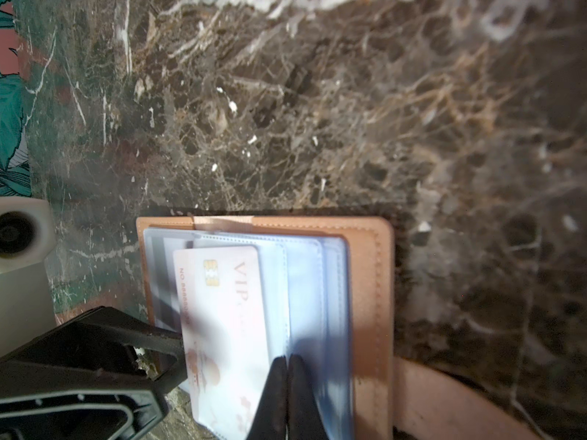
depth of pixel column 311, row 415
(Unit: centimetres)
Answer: 6.3 centimetres
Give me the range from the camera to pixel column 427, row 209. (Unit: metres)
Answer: 0.071 metres
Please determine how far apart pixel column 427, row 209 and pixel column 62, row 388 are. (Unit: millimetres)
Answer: 149 millimetres
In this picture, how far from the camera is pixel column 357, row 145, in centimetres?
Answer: 8.1 centimetres
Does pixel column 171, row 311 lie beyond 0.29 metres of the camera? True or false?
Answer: false
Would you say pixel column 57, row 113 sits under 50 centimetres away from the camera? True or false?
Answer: true
